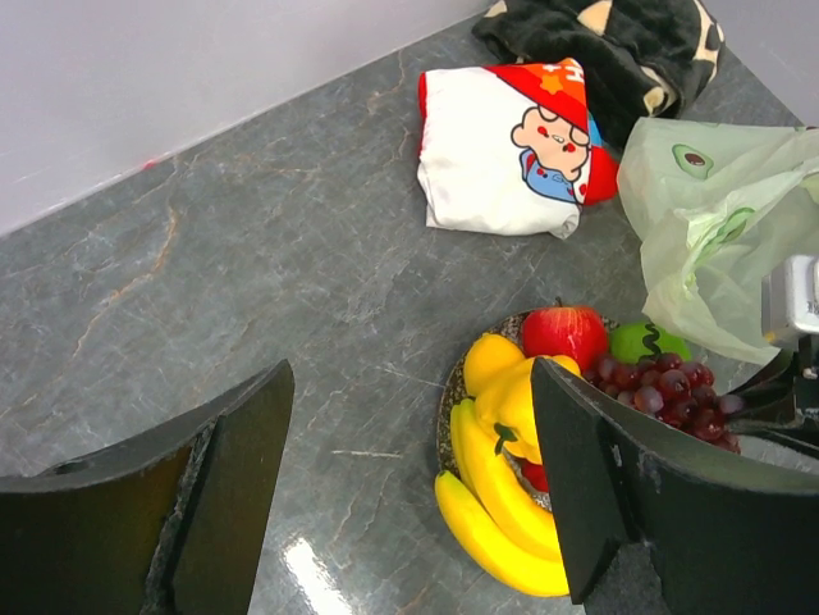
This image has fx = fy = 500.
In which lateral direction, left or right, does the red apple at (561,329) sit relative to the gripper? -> right
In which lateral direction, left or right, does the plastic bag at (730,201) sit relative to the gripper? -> right
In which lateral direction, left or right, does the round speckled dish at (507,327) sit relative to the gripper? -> right
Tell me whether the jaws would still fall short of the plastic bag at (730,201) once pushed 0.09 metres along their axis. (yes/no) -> yes
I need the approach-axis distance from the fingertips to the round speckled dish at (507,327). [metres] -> 0.234
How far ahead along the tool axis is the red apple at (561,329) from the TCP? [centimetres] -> 19.7
